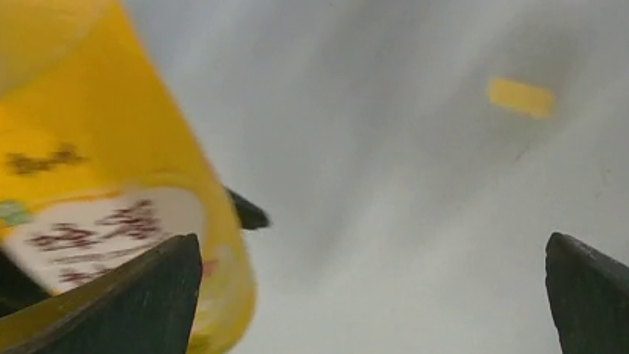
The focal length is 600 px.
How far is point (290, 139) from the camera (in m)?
0.359
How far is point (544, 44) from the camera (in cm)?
29.0
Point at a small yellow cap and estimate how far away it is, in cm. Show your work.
Location: (521, 97)
Endpoints: (488, 89), (555, 106)
Span in pixels = √((555 - 488)² + (106 - 89)²) = 69 px
True span ≈ 3.4 cm
Depth = focal length · true span / span in pixels = 600 · 3.4 / 69 = 29.6 cm
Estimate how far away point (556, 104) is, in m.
0.282
